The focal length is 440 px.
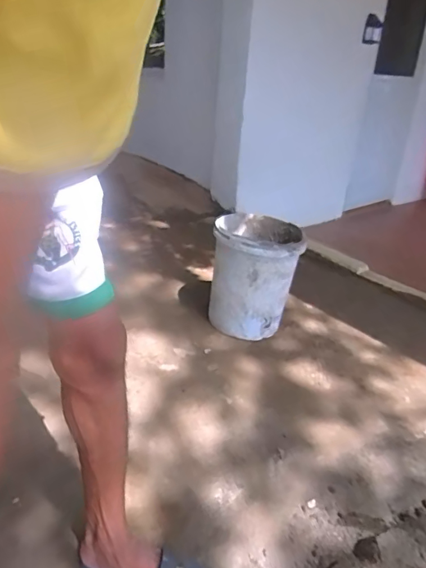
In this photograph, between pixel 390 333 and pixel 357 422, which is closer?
pixel 357 422

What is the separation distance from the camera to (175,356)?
4.469ft

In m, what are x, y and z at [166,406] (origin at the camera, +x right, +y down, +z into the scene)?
(-0.122, 0.317, 1.145)

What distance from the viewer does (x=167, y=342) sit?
1423 millimetres

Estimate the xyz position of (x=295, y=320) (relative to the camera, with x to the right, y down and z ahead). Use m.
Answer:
(0.307, 0.137, 1.645)

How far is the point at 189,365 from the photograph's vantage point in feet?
4.355

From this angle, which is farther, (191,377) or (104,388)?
(191,377)

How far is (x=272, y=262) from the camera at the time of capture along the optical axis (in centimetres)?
134.1

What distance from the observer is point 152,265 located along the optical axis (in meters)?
1.976

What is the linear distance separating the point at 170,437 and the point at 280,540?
33.2cm

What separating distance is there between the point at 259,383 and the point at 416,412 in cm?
44.3

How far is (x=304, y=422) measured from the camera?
1189mm

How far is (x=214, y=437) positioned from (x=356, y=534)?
369mm

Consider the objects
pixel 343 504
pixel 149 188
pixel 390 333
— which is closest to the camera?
pixel 343 504

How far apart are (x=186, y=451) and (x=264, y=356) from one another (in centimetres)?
48.4

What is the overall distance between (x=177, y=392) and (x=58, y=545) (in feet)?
1.561

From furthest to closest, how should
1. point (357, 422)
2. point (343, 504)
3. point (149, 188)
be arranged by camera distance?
1. point (149, 188)
2. point (357, 422)
3. point (343, 504)

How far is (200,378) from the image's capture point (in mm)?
1281

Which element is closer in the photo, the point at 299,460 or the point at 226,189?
the point at 299,460

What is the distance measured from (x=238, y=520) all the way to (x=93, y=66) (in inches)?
35.42

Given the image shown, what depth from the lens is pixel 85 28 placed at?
0.166 metres

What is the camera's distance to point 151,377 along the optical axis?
1.277 meters

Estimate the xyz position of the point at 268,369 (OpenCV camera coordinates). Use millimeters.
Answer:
(169, 261, 1347)
